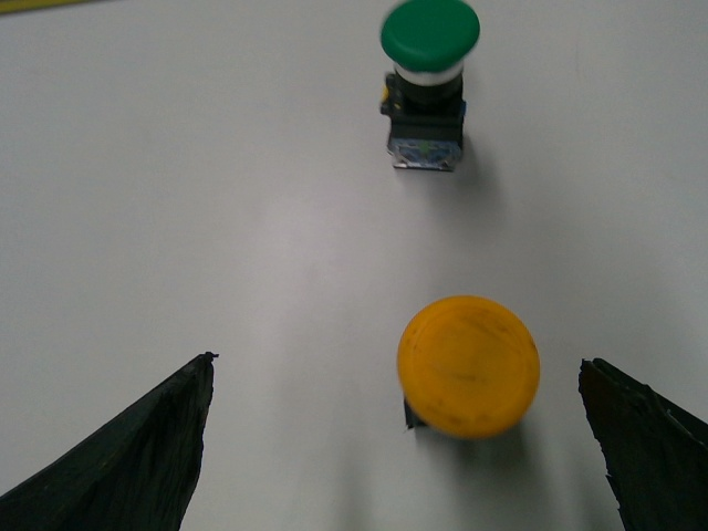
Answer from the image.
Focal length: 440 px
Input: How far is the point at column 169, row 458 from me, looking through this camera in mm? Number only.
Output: 81
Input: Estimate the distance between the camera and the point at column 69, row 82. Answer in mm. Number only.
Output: 293
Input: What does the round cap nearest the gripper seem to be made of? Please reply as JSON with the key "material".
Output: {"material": "plastic"}
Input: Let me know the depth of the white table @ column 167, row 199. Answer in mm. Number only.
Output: 245
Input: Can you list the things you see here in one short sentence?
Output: Two round-capped push-button switches sit on a pale surface, with two dark gripper fingers at the bottom and a bit of a yellow edge at the top left.
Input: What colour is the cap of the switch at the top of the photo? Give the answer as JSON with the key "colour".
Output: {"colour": "green"}
